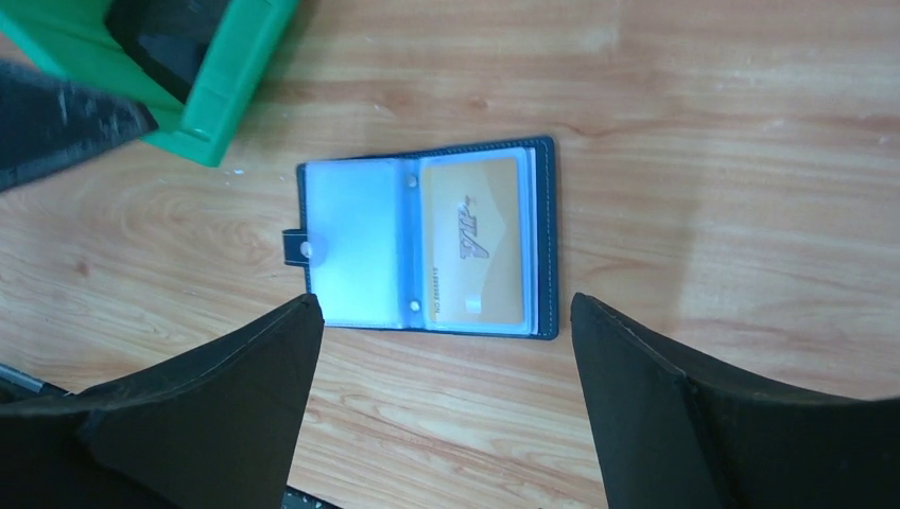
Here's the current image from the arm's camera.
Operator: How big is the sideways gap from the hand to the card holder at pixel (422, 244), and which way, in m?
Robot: left 0.007 m
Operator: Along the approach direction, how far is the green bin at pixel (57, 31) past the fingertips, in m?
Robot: 0.217 m
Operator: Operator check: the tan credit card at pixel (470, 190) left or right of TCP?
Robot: right
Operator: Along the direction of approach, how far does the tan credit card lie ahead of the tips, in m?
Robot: 0.097 m
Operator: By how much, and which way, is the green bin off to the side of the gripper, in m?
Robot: left 0.249 m
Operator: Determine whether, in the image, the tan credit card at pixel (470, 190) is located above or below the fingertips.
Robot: above
